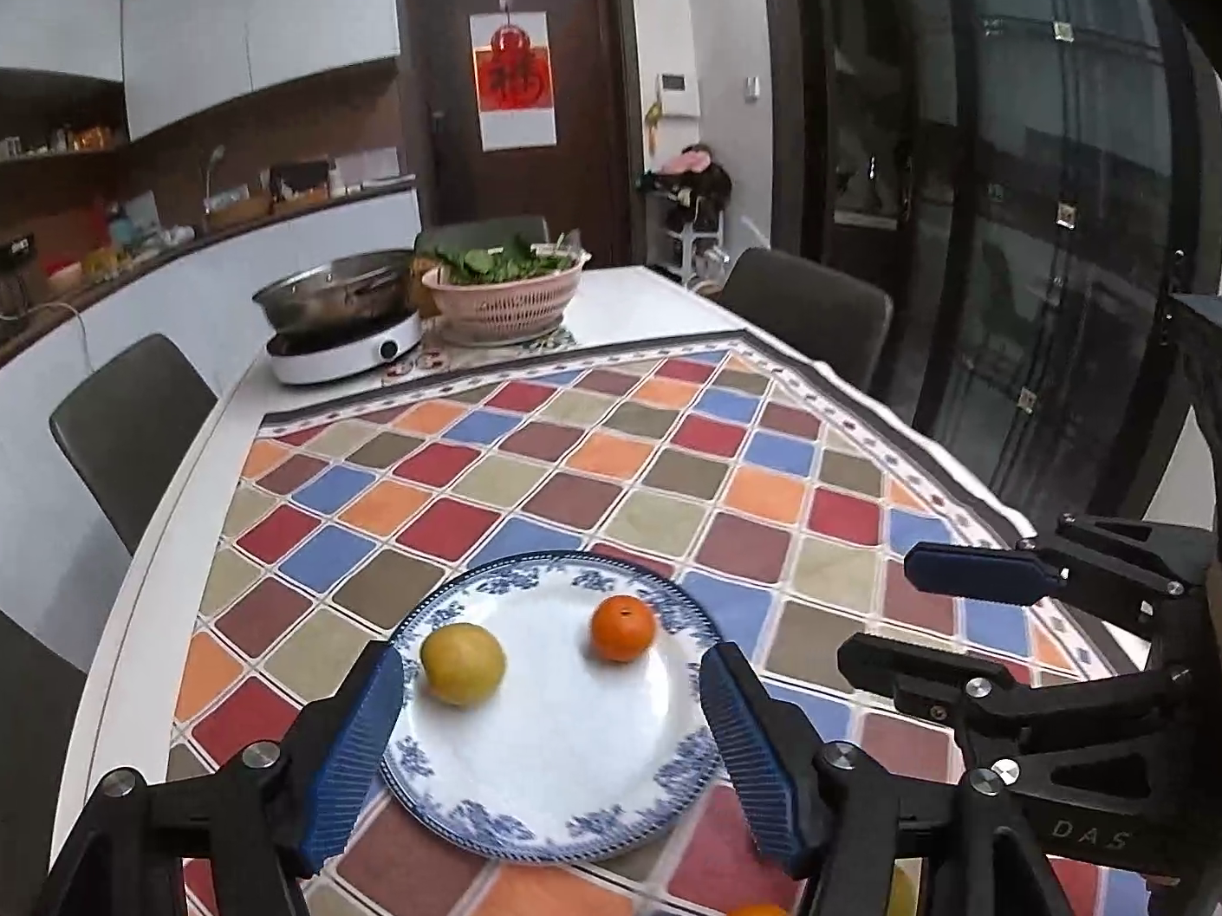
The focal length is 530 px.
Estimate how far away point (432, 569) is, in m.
0.399
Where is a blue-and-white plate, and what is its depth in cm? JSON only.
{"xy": [583, 756], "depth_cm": 26.9}
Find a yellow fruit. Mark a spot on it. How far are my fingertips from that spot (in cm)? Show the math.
Where the fingertips would meet: pixel (550, 652), depth ~ 13.1 cm
Yellow fruit: pixel (463, 658), depth ~ 28.2 cm
Ahead = object depth - fingertip depth = 28.2 - 13.1 = 15.1 cm
Right of the fingertips ~ -4.8 cm
Down from the fingertips ~ 4.4 cm
Total distance = sqrt(ahead**2 + right**2 + down**2) = sqrt(15.1**2 + (-4.8)**2 + 4.4**2) = 16.4 cm
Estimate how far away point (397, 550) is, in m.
0.420
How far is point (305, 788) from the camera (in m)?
0.070
